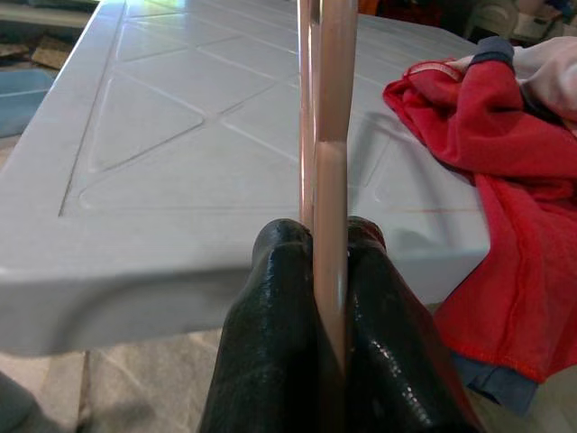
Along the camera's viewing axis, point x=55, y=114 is 20.8cm out.
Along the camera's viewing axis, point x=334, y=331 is 6.3cm out.
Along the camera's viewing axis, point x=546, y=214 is 22.0cm out.
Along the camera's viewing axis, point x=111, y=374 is 80.6cm out.
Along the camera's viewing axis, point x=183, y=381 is 82.3cm out.
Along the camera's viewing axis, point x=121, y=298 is 13.1cm out.
